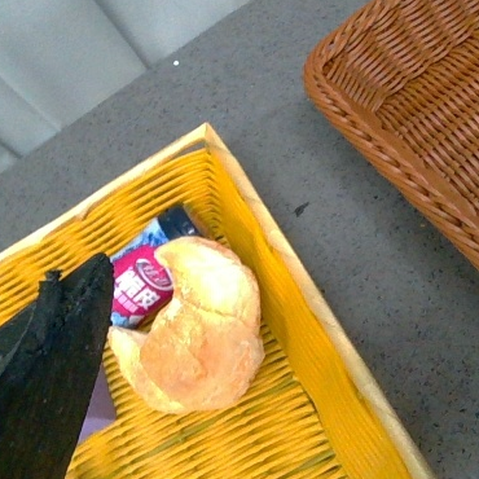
Up or down from the gripper's aim in the wrist cam: how far to the yellow woven tray seen at [315, 417]? Roughly is fine.
=> down: 7 in
Measured only along the gripper's pointing direction, how far away from the fingertips is the yellow woven tray seen at [315, 417]? Roughly is fine.
=> 4 in
